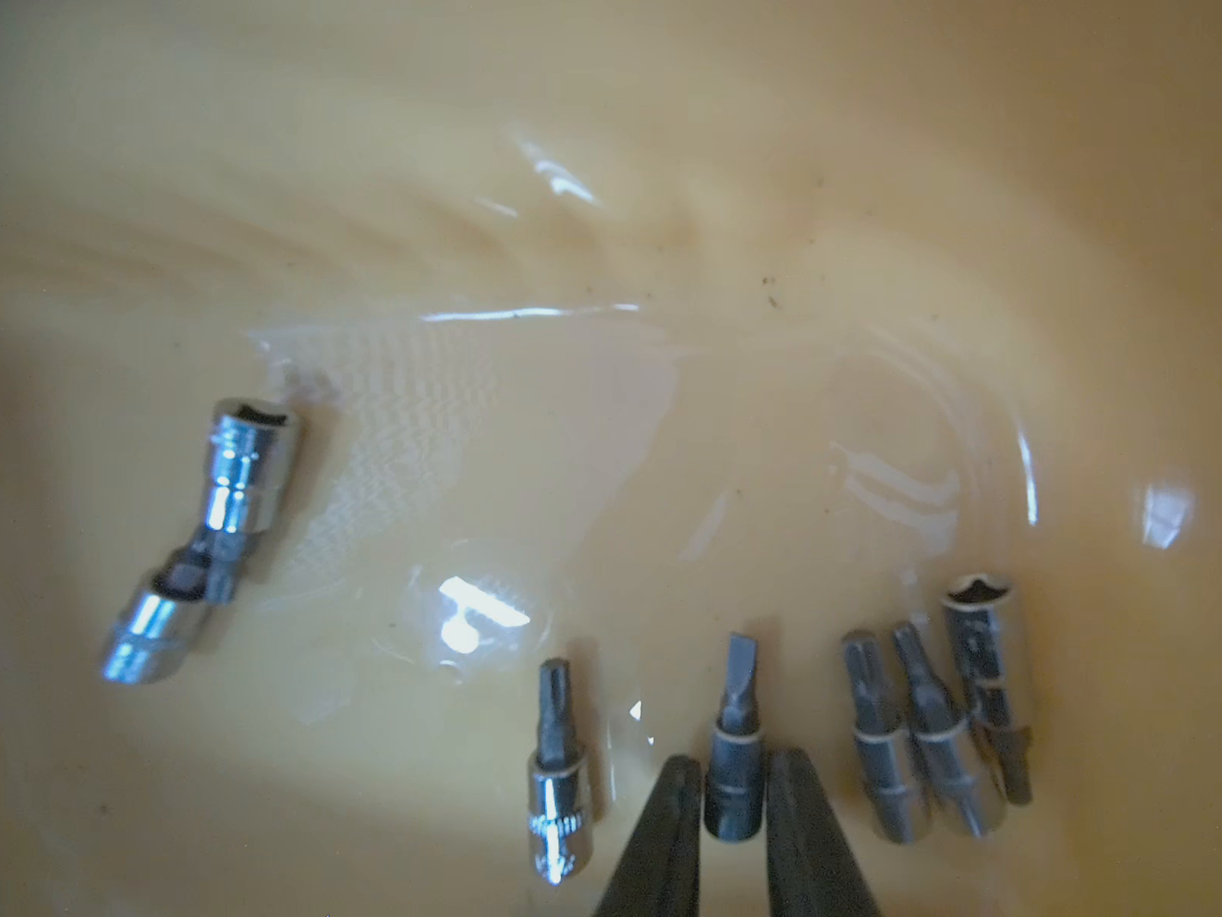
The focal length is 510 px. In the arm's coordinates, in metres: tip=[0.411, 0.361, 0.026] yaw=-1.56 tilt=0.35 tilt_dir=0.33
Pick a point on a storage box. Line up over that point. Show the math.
Storage box: at (643, 197)
Spot straight below the gripper: (709, 763)
Gap right in the image: about -0.012 m
Gap up in the image: about 0.093 m
Image right, in the arm's axes = (cos(yaw), sin(yaw)) = (cos(-1.56), sin(-1.56)) = (0.011, -1.000)
Image up, in the arm's axes = (-sin(yaw), cos(yaw)) = (1.000, 0.011)
Move = gap right * image right + gap up * image up = -0.012 * (0.011, -1.000) + 0.093 * (1.000, 0.011) = (0.093, 0.013) m
Target = tip + move = (0.411, 0.361) + (0.093, 0.013) = (0.504, 0.374) m
Distance to move = sqrt(0.093^2 + 0.013^2) = 0.094 m
Lined up already (within 0.02 m)? 0.094 >= 0.02, so no
